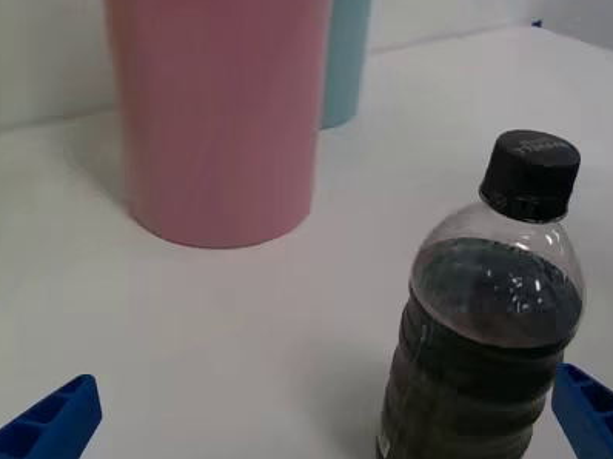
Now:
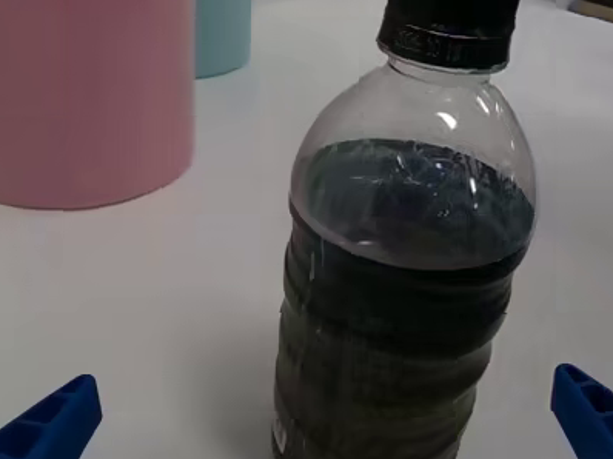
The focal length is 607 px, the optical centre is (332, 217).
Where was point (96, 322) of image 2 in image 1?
[242, 342]
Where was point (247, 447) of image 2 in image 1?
[357, 451]
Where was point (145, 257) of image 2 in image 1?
[276, 292]
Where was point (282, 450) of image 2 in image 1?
[385, 456]
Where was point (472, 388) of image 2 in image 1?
[531, 427]
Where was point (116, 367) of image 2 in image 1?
[259, 379]
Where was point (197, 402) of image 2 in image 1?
[320, 413]
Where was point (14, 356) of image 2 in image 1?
[185, 364]
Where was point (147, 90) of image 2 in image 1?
[285, 157]
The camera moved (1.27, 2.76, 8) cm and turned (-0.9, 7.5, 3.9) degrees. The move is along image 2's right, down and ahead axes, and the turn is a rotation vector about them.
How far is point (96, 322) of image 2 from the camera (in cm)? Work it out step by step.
In image 1: (242, 342)
Lens distortion: small
With the camera's turn undone = (242, 342) rotated by (0.9, -7.5, -3.9) degrees = (168, 344)
Parallax in x = 168 - 96 = 72 px
Pixels from centre = 168 - 332 = -164 px
Depth = (focal length × move right - pixels from centre × move ahead) / parallax = (607 × 1.27 - (-164) × 8) / 72 = (770.89 - (-1312)) / 72 = 2082.89 / 72 = 28.9 cm
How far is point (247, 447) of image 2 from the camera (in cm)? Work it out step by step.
In image 1: (357, 451)
Lens distortion: small
With the camera's turn undone = (357, 451) rotated by (0.9, -7.5, -3.9) degrees = (293, 441)
Parallax in x = 293 - 247 = 46 px
Pixels from centre = 293 - 332 = -39 px
Depth = (focal length × move right - pixels from centre × move ahead) / parallax = (607 × 1.27 - (-39) × 8) / 46 = (770.89 - (-312)) / 46 = 1082.89 / 46 = 23.5 cm
